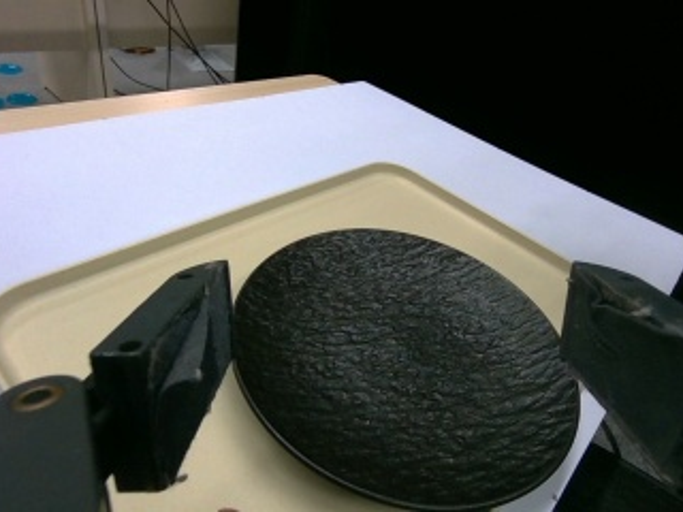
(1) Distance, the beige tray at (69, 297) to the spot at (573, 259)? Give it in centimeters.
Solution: 41.1 cm
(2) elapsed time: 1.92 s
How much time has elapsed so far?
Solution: So far, 1.92 seconds have elapsed.
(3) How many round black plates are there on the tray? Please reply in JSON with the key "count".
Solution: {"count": 1}
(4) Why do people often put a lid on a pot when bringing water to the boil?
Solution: A lid keeps the heat in, so the water boils sooner.
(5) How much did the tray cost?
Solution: Can't tell from the photo
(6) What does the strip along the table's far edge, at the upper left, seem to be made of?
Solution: Light-coloured wood
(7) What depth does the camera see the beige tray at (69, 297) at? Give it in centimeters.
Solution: 28.9 cm
